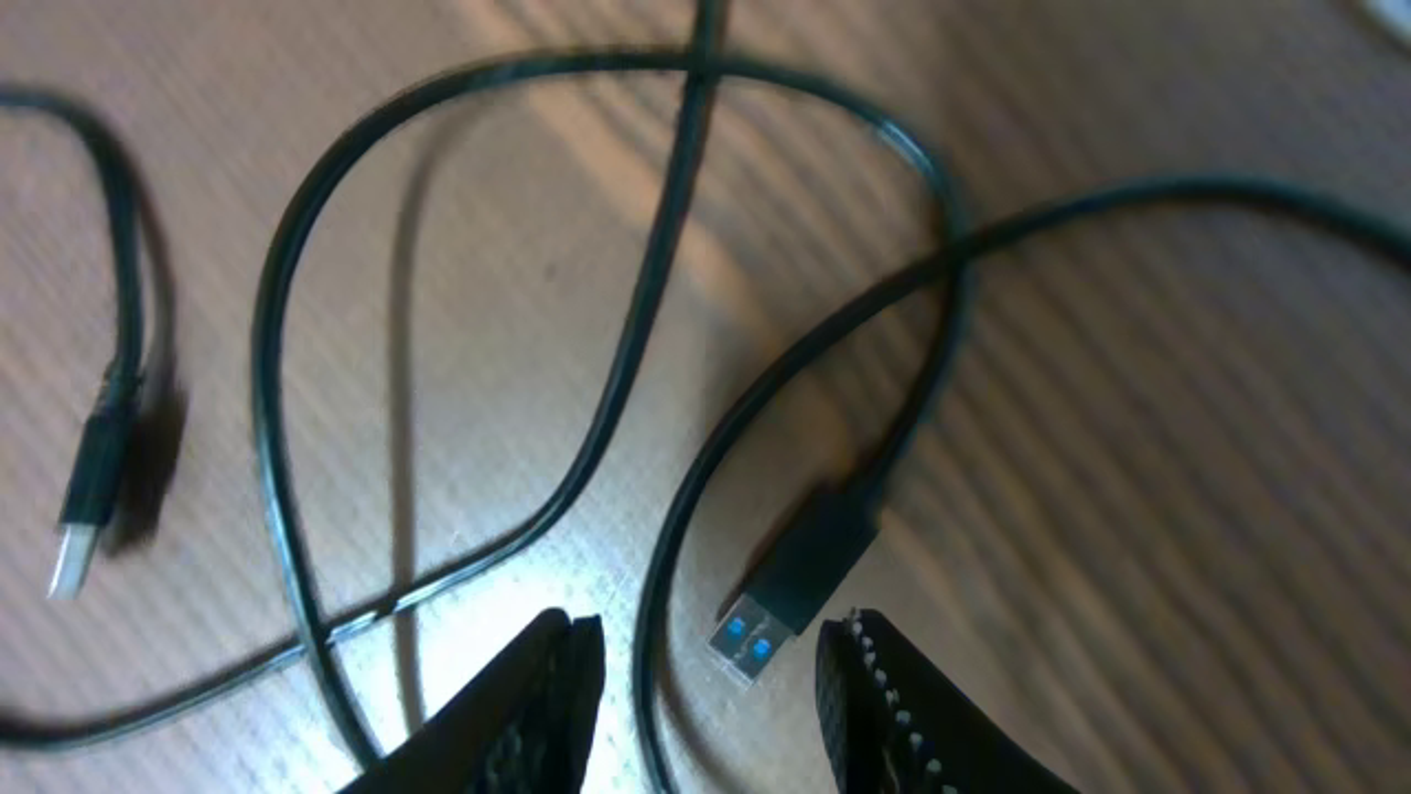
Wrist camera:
The distance between the lens and the plug at (821, 543) is 14 cm.
The longest visible dimension of the plug at (821, 543) is 4 cm.
